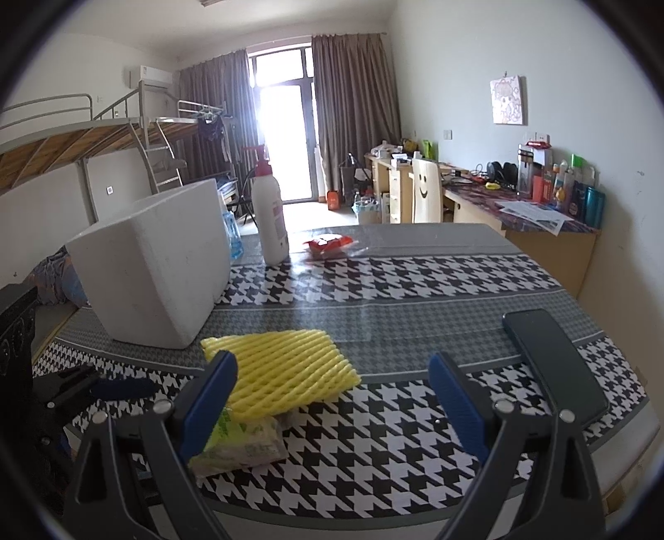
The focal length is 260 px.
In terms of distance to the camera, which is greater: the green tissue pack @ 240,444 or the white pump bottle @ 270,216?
white pump bottle
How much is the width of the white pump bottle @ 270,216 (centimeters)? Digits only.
4.5
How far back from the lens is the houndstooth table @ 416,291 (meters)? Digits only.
0.320
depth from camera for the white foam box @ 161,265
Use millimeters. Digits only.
209
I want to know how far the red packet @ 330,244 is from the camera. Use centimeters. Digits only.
41.0
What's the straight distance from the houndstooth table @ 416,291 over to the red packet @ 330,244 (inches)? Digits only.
6.3
